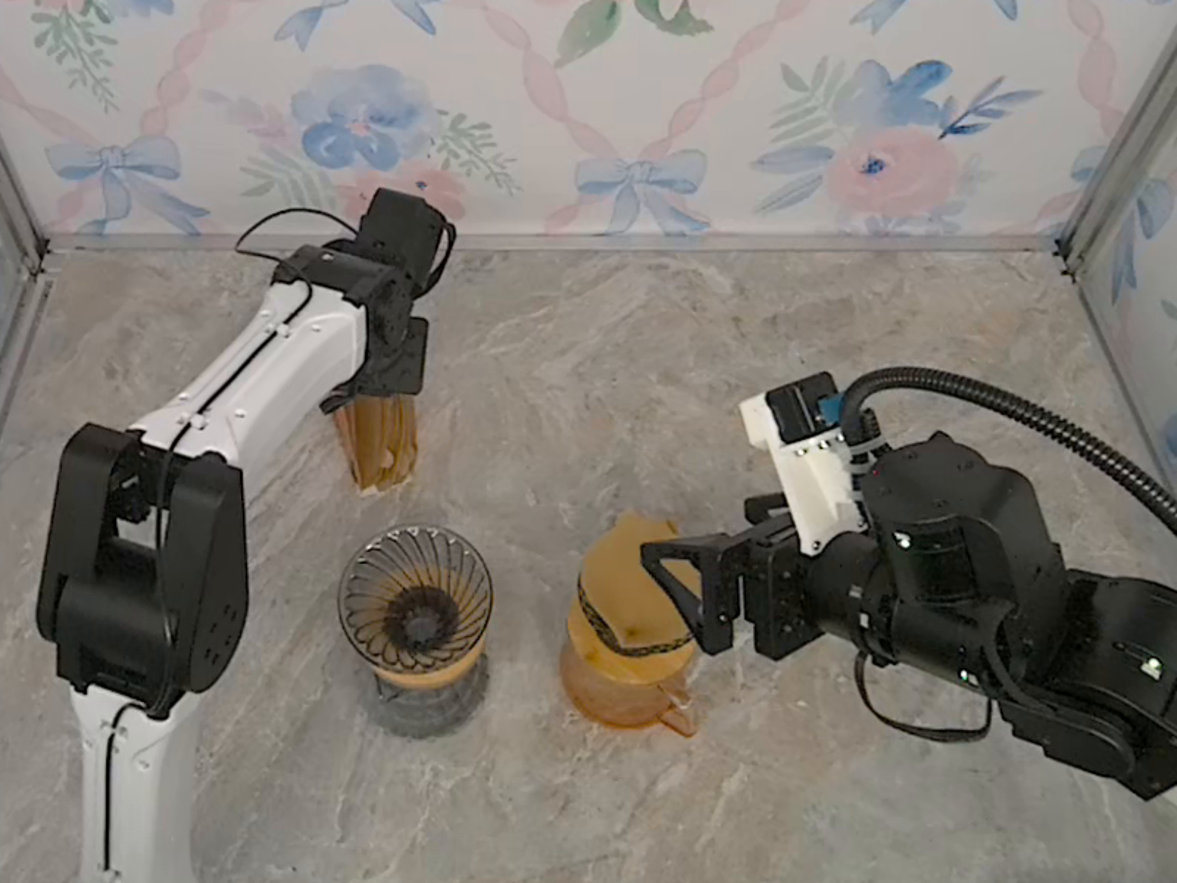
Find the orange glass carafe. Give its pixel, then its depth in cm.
(634, 704), 90.0 cm
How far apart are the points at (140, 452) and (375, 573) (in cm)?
28.3
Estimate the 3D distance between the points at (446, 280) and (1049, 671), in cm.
82.3
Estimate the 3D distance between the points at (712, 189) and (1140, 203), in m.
0.458
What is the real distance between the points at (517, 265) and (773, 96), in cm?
32.5
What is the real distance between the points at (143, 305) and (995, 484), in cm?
93.6
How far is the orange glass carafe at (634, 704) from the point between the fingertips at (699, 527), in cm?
27.4
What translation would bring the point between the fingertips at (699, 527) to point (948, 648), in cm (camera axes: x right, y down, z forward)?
8.8, 3.3, -16.4
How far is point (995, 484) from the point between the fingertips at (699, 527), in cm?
22.9
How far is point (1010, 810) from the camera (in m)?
0.853
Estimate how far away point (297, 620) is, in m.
0.955
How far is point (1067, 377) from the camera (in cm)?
113.3
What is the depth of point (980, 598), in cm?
50.0
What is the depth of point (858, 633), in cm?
57.1
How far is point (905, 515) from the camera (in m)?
0.492
